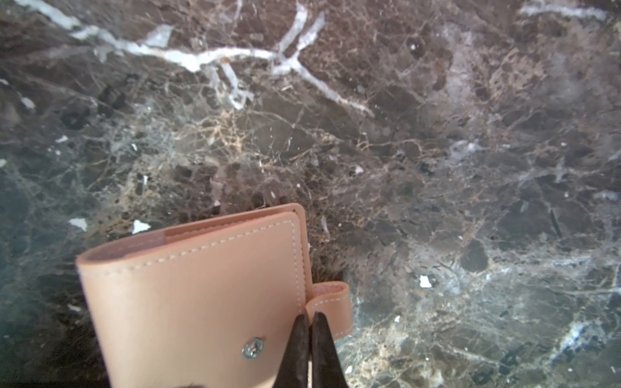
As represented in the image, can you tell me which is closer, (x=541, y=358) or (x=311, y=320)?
(x=311, y=320)

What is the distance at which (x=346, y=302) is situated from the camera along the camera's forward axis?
0.102 metres

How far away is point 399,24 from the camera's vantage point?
10.6 cm

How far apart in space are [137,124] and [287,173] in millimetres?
73

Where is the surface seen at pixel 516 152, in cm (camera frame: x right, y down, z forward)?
(11.1, -2.4, 11.6)

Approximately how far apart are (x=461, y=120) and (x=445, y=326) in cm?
10.5

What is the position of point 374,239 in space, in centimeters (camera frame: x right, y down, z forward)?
(3.5, 1.9, 11.5)

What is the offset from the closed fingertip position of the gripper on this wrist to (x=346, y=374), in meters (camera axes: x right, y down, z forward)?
(0.022, 0.039, 0.026)

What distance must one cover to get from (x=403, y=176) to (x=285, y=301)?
3.20 inches

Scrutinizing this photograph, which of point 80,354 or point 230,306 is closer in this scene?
point 230,306

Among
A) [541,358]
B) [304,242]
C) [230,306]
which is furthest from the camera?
[541,358]

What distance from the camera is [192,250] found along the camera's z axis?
0.075 meters

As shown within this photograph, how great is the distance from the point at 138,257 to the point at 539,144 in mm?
189

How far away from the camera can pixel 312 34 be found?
0.104m

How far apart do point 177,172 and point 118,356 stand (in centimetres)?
7.0

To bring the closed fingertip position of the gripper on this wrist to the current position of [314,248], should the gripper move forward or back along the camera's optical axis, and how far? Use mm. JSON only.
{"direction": "forward", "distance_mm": 19}

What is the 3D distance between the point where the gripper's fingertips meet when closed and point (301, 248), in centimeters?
3.1

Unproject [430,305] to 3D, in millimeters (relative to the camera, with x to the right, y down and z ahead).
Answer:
(67, 54, 120)

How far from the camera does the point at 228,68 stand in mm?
103

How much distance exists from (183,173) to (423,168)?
12.1 cm

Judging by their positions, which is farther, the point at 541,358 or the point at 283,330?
the point at 541,358

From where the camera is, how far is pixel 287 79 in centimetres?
10.5

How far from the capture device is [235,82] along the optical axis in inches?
4.08

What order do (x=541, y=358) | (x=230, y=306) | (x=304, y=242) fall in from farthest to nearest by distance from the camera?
(x=541, y=358) > (x=304, y=242) > (x=230, y=306)

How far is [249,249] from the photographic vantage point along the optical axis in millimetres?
83

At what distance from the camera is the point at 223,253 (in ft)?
0.259

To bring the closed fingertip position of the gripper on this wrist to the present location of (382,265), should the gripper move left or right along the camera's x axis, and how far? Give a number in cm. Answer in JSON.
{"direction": "right", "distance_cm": 4.1}
